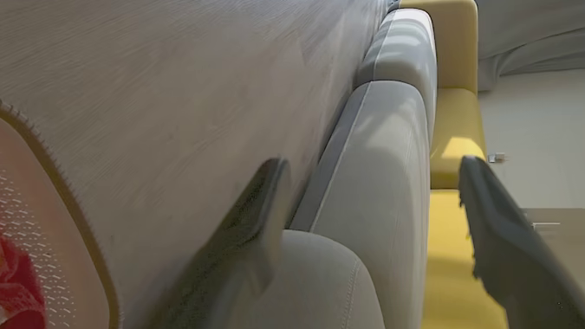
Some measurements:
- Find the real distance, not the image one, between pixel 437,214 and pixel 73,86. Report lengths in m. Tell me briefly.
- Going straight from pixel 437,214 to pixel 73,86 covers 1.60m.
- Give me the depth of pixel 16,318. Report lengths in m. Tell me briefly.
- Looking through the camera, pixel 16,318 is about 0.44m away.
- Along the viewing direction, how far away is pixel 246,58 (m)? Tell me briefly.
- Along the camera's viewing axis, pixel 246,58 is 1.04m out.
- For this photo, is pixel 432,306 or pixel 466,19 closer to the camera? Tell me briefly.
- Depth-wise, of pixel 432,306 and pixel 466,19, the nearer is pixel 432,306.
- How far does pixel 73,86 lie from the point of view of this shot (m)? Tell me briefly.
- The camera is separated from pixel 73,86 by 0.61m.
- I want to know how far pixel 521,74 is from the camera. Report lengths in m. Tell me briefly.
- Looking through the camera, pixel 521,74 is about 3.58m away.
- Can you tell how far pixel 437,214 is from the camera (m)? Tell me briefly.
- From the viewpoint of this photo, pixel 437,214 is 1.87m away.
